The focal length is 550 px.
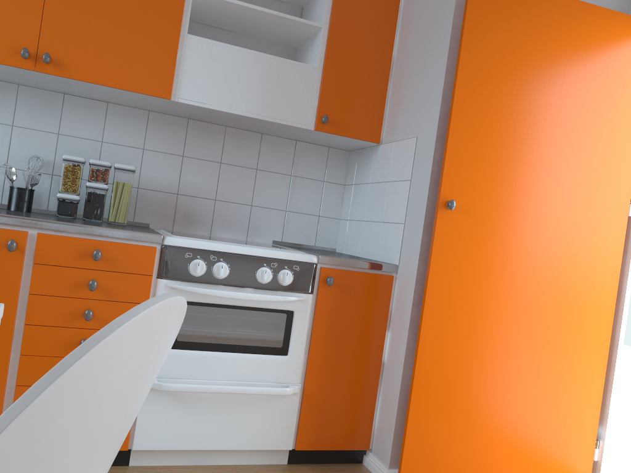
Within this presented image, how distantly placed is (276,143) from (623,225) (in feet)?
5.32

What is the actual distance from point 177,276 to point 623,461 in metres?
6.25

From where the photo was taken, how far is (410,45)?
2.48 meters

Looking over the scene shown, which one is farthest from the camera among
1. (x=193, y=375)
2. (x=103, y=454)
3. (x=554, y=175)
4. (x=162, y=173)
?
(x=162, y=173)

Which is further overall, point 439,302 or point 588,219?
point 588,219

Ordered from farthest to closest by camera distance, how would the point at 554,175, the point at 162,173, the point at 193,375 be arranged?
the point at 162,173
the point at 554,175
the point at 193,375

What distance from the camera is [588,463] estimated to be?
229 cm

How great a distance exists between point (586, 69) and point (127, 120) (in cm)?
201

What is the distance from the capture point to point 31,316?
1852 millimetres

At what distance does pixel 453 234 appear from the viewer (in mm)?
2092

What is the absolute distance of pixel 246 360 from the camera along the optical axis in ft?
6.93

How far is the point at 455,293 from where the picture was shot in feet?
6.90

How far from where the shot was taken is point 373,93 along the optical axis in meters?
2.58

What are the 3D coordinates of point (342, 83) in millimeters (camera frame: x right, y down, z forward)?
(202, -680, 2527)

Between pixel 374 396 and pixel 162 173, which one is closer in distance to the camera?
pixel 374 396

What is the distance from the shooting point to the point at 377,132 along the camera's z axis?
2.60 meters

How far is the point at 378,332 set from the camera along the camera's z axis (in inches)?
90.5

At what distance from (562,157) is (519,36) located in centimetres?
51

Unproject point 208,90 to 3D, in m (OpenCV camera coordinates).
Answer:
(-0.39, -0.60, 2.33)

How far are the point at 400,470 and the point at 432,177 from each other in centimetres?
114

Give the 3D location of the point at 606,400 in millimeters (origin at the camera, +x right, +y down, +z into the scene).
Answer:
(1295, 718, 2303)

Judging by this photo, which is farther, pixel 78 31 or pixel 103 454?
pixel 78 31

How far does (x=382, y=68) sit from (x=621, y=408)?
8.37 metres
